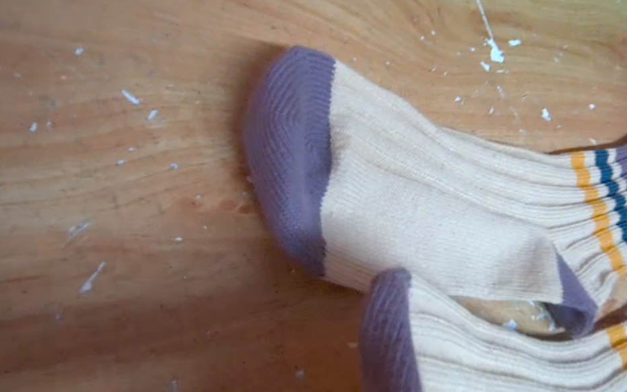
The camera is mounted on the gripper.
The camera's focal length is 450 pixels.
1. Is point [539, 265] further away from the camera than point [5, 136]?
yes
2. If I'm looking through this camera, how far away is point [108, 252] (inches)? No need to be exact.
5 inches
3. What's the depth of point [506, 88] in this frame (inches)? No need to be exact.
9 inches
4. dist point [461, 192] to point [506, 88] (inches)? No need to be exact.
3 inches
